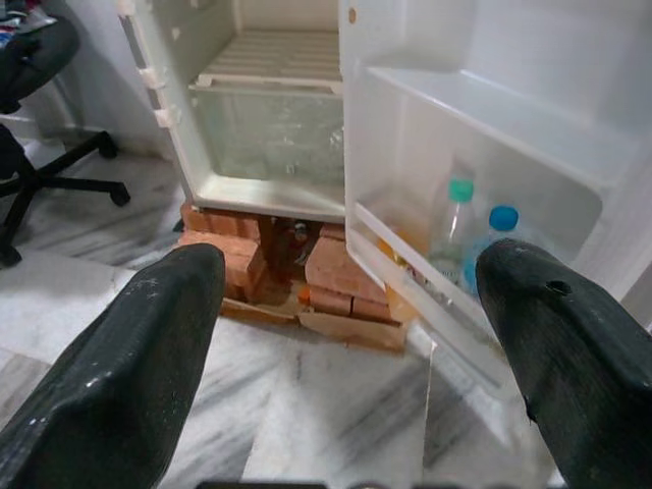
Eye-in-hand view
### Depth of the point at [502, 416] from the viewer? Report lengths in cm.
82.0 centimeters

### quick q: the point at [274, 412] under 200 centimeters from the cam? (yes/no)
yes

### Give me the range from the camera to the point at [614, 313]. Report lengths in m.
0.065 meters

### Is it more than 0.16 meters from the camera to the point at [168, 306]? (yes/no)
no

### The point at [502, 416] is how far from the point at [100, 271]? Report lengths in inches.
41.7 inches

